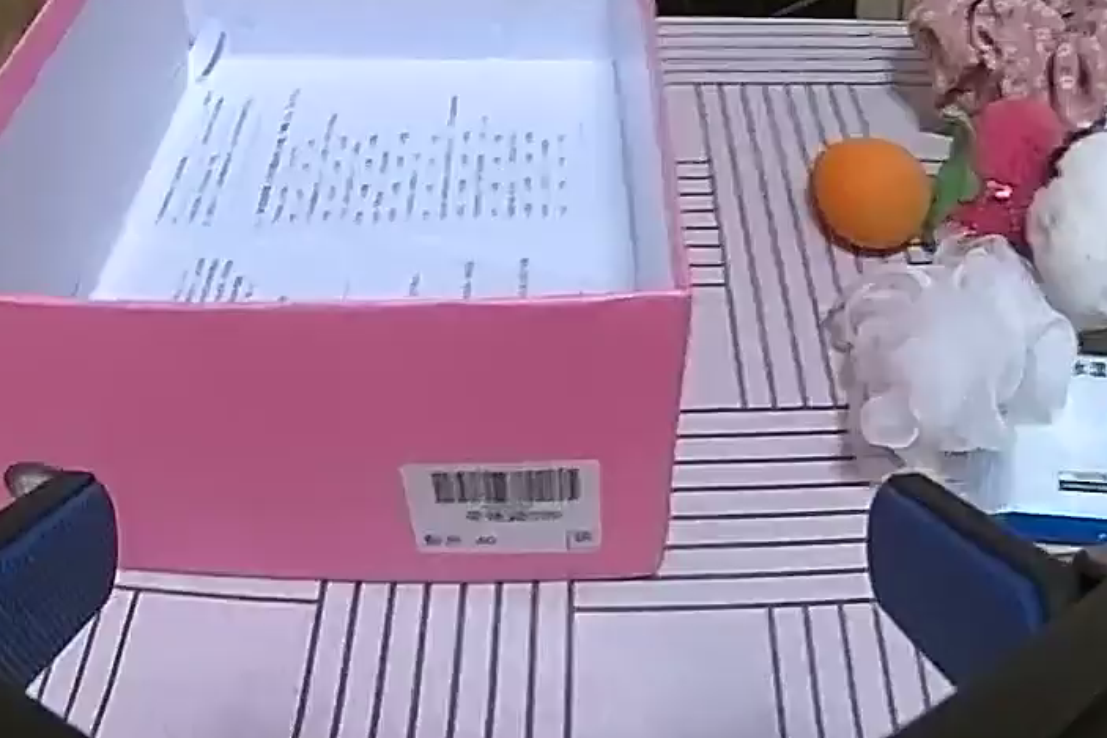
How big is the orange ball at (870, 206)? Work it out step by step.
Physical size ~ 4.1 cm
Endpoints: (870, 139), (870, 250)
Size in the image = 250 - 139 = 111 px
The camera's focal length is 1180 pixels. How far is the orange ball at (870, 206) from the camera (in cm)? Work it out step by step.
Depth = focal length * physical size / size in the image = 1180 * 4.1 / 111 = 43.6 cm
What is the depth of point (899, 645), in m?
0.291
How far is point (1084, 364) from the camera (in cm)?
34.7
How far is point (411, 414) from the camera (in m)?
0.273
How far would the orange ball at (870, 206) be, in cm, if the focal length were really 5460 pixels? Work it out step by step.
Depth = focal length * physical size / size in the image = 5460 * 4.1 / 111 = 201.7 cm
